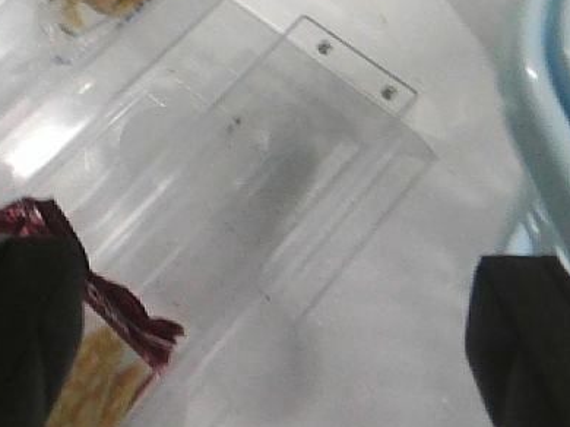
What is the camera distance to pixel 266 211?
15.06 inches

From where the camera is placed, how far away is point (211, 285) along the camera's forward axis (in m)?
0.368

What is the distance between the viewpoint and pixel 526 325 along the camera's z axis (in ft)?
0.300

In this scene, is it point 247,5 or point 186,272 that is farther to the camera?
point 247,5

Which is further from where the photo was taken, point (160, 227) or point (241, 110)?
point (241, 110)

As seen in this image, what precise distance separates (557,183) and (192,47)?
28.1 cm

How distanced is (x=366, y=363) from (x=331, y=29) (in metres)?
0.196

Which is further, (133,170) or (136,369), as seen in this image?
(133,170)

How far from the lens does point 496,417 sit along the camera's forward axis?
100 mm

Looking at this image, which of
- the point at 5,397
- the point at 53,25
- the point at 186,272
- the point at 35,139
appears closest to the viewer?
the point at 5,397

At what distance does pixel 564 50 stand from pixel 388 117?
20.9cm

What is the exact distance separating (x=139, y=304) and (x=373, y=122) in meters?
0.171

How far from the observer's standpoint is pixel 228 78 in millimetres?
414

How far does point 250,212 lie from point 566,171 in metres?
0.216

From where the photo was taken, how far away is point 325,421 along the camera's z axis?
1.129 ft

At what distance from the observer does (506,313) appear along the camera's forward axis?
95 millimetres

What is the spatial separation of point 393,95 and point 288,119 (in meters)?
0.062

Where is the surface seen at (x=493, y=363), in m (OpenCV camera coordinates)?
(0.028, 0.020, 0.099)

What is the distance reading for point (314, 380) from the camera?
13.82 inches

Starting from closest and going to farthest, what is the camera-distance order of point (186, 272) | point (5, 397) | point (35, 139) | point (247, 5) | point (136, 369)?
point (5, 397) → point (136, 369) → point (186, 272) → point (35, 139) → point (247, 5)

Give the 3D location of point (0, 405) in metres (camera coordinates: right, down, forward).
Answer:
(-0.030, 0.020, 0.078)

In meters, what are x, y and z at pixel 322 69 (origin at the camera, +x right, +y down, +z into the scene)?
(0.022, -0.084, 0.415)

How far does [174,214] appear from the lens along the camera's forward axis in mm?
382
